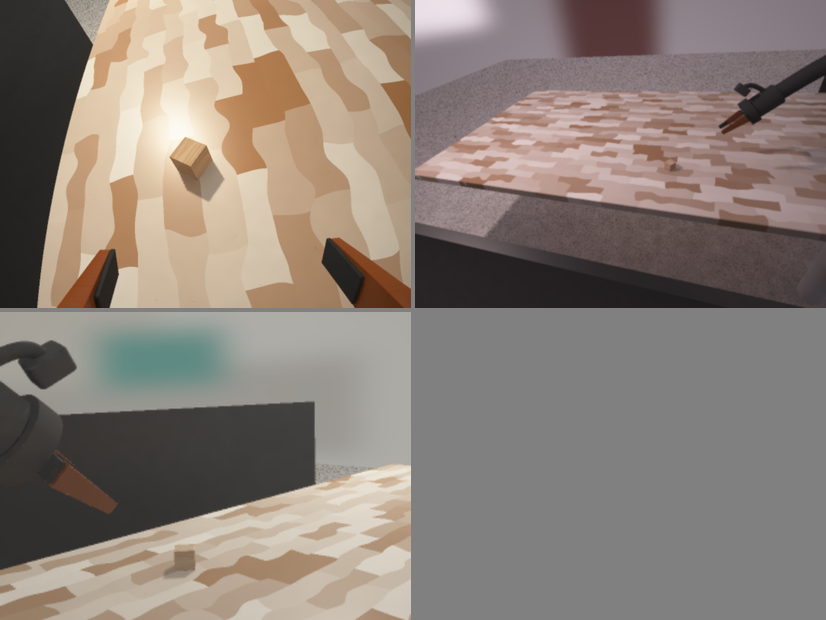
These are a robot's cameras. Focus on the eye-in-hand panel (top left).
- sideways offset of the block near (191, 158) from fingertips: 0.4 centimeters left
